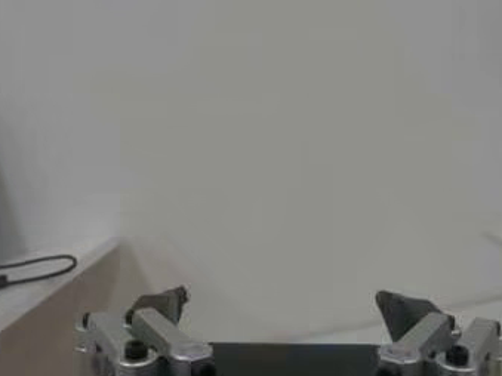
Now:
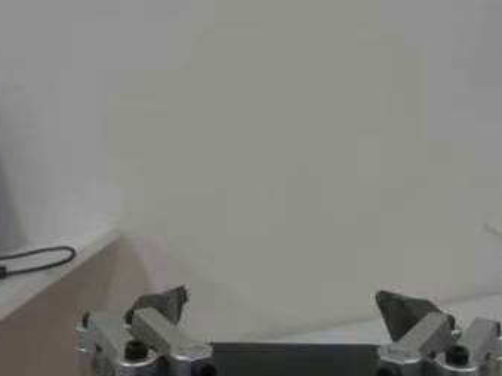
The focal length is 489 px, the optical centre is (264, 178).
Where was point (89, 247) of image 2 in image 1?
[90, 256]
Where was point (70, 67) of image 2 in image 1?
[70, 75]
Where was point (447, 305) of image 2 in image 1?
[449, 307]
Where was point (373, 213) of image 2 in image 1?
[374, 220]
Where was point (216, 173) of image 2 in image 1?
[217, 181]
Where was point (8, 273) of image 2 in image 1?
[9, 282]
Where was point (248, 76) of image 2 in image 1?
[248, 83]
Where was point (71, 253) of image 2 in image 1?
[72, 262]
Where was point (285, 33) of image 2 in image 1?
[285, 40]
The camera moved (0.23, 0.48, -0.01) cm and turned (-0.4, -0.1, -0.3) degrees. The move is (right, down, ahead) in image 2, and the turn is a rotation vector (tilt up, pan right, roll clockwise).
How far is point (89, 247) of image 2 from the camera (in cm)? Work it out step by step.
Same point in image 1: (90, 256)
Lens distortion: small
With the camera's turn undone = (90, 256) rotated by (0.4, 0.1, 0.3) degrees = (91, 252)
Shift in y = 252 − 247 = 5 px, too small to triangulate
Depth ≈ 60.3 cm
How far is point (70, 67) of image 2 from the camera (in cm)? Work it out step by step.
Same point in image 1: (70, 75)
Lens distortion: small
With the camera's turn undone = (70, 75) rotated by (0.4, 0.1, 0.3) degrees = (71, 70)
Shift in y = 70 − 67 = 3 px, too small to triangulate
Depth ≈ 67.2 cm
